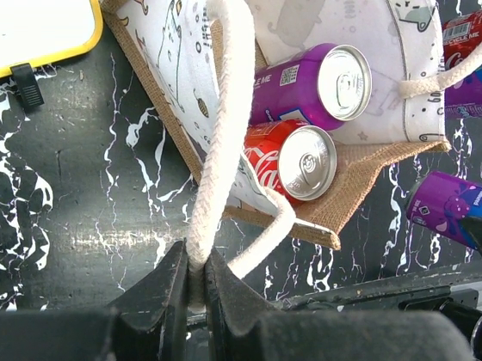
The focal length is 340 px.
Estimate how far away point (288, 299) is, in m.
0.406
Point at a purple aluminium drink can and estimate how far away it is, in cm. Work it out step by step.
Location: (444, 202)
Endpoints: (440, 234), (460, 179)
Size in pixels = sqrt((460 - 440)**2 + (234 - 179)**2) = 59 px
Physical size ~ 6.2 cm
Depth = focal length * physical size / size in pixels = 340 * 6.2 / 59 = 35.7 cm
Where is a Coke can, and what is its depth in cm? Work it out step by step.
Location: (291, 153)
Endpoints: (286, 120), (296, 203)
Size in pixels = sqrt((296 - 286)**2 + (203 - 120)**2) = 84 px
Physical size ~ 6.0 cm
Depth = focal length * physical size / size in pixels = 340 * 6.0 / 84 = 24.3 cm
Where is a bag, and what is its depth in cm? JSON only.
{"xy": [169, 37], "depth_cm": 19.9}
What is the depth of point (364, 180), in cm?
21.5
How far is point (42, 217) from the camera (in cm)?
27.8
